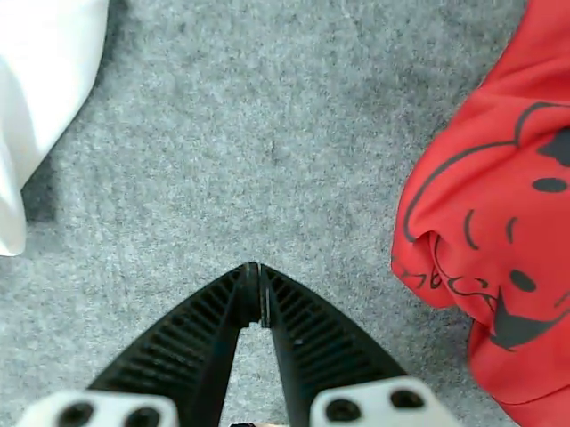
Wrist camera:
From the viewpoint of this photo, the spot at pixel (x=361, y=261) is 21.9 centimeters away.
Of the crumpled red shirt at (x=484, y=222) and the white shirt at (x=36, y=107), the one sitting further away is the white shirt.
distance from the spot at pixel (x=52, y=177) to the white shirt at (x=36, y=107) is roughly 3.5 centimeters
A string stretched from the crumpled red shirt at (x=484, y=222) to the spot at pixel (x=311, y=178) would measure 8.5 centimeters.
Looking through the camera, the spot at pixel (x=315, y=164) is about 20.3 centimeters away.
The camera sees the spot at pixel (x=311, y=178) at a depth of 20.5 centimeters.
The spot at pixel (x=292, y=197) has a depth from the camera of 20.8 centimeters.
